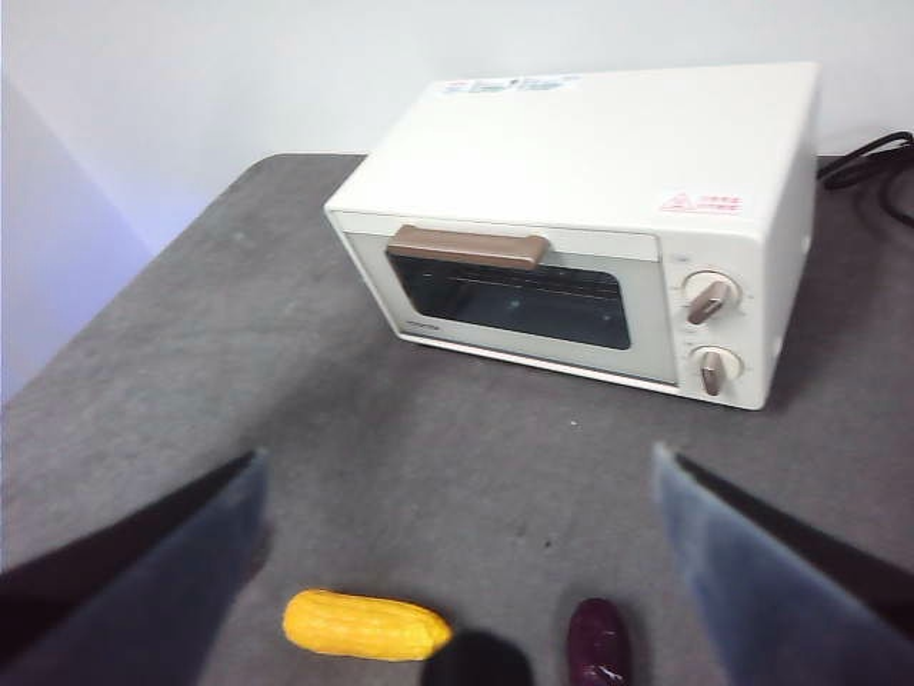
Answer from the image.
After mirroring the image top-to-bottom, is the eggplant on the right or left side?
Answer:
right
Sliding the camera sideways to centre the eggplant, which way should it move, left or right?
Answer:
right
